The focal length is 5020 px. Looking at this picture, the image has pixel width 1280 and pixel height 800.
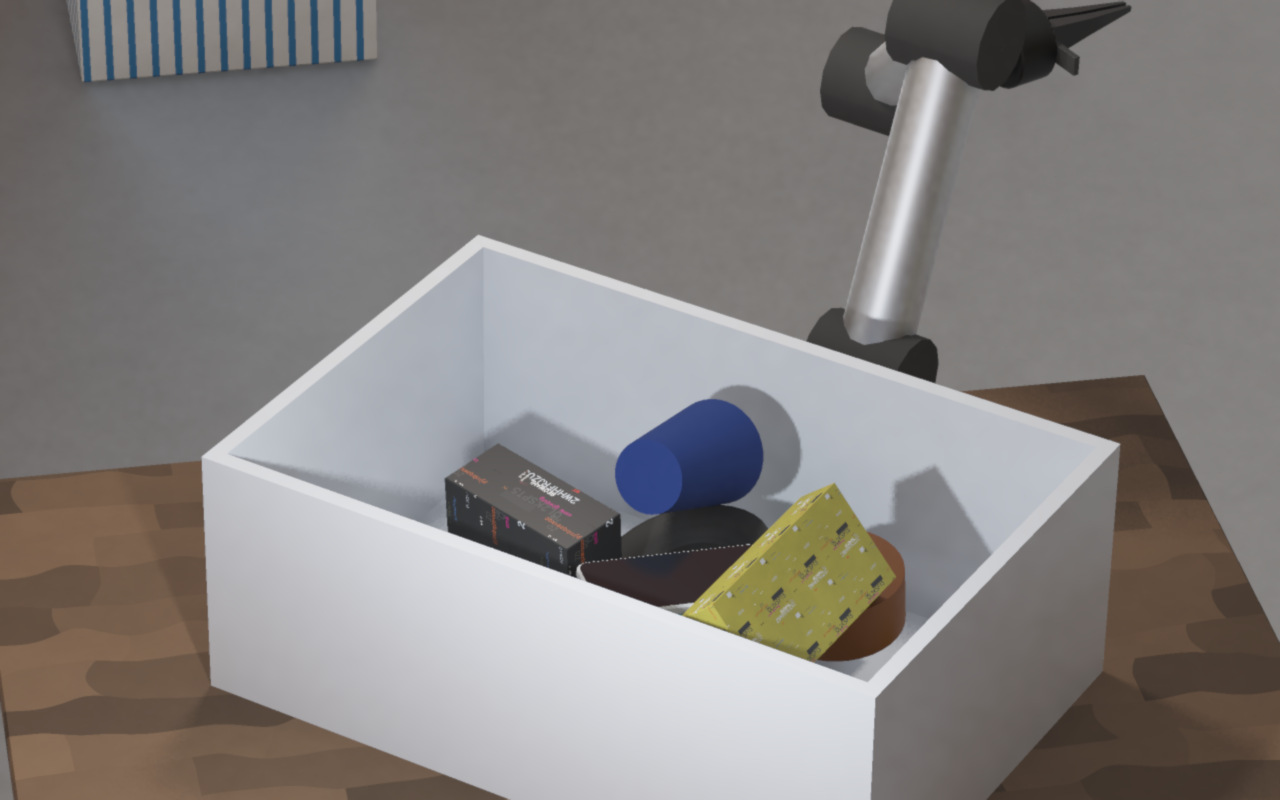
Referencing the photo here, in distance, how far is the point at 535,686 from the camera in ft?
12.598

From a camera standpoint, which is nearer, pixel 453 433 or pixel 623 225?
pixel 453 433

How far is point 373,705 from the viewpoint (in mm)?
3946

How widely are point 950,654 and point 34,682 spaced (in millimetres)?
770

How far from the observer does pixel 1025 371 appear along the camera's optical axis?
18.637ft

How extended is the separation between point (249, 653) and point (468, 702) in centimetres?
21.0

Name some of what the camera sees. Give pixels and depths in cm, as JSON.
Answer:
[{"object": "cup", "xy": [692, 460], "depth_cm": 394.6}]

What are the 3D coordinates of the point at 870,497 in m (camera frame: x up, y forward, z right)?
(-0.080, 4.094, 0.188)

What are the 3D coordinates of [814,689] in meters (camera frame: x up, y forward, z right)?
(-0.213, 3.687, 0.128)

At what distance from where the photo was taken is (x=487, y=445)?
4.295 m

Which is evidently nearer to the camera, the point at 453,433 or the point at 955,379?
the point at 453,433

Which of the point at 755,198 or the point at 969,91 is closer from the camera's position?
the point at 969,91

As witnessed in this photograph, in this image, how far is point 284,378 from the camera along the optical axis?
18.530 ft

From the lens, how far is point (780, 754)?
3.737 m

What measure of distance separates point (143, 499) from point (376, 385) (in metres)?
0.278

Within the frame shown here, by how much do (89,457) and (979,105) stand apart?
1.306 meters

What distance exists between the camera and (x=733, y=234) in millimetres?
5927

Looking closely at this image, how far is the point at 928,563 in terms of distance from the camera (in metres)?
4.094
